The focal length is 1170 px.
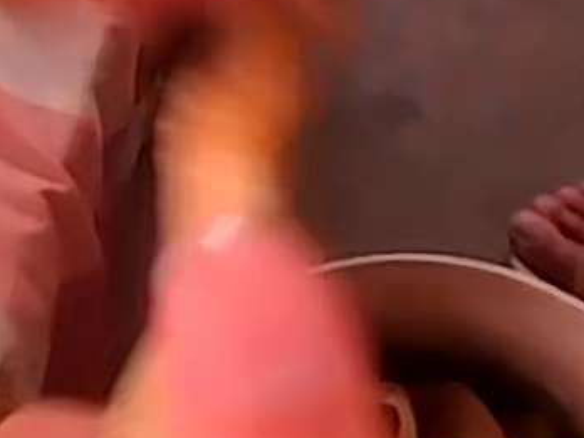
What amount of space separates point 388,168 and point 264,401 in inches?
26.22

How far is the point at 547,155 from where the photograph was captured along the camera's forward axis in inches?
30.80

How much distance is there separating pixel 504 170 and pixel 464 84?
7.2cm

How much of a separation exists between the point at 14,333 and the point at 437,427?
25.8 cm

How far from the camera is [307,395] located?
0.109m

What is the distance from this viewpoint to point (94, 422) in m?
0.144

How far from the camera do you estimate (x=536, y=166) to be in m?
0.779

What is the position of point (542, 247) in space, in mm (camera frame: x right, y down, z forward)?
(155, 18, 724)

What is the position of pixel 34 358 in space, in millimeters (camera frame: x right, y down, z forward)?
(-80, 43, 364)

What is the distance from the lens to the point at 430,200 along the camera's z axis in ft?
2.496

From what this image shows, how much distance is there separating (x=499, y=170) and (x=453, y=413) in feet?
0.866

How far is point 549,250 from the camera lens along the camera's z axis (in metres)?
0.721

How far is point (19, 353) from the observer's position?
356 mm

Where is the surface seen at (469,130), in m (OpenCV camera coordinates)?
(0.119, -0.060, 0.791)

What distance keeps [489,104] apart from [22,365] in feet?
1.672

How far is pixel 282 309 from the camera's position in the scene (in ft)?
0.373

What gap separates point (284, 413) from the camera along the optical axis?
107 mm
